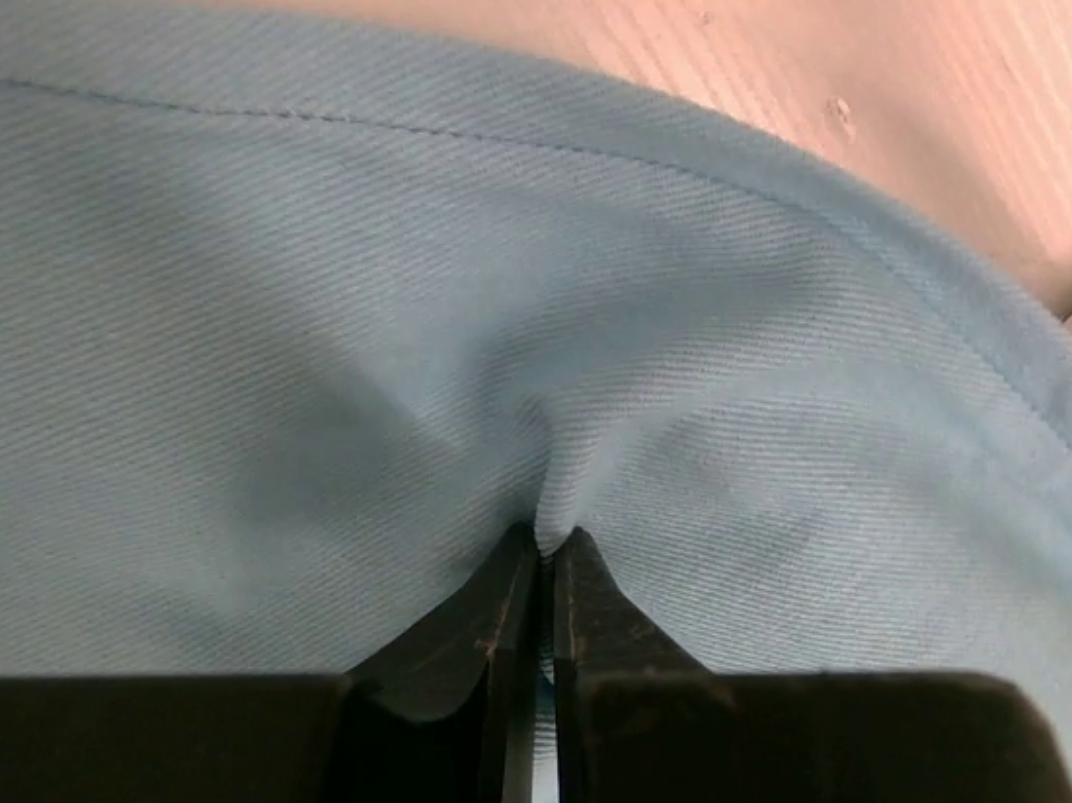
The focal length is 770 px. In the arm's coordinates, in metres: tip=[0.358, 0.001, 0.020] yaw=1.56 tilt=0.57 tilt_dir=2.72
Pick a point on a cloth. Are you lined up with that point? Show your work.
Cloth: at (326, 301)
Where the gripper would land: (545, 532)
Error right in the image: about -0.037 m
Error up in the image: about 0.049 m
Image right, in the arm's axes = (cos(yaw), sin(yaw)) = (cos(1.56), sin(1.56)) = (0.011, 1.000)
Image up, in the arm's axes = (-sin(yaw), cos(yaw)) = (-1.000, 0.011)
Move = error right * image right + error up * image up = -0.037 * (0.011, 1.000) + 0.049 * (-1.000, 0.011) = (-0.049, -0.036) m
New position = tip + move = (0.358, 0.001) + (-0.049, -0.036) = (0.309, -0.035) m
Distance to move = sqrt((-0.049)^2 + (-0.036)^2) = 0.061 m
Lined up (within 0.02 m)? 0.061 >= 0.02, so no
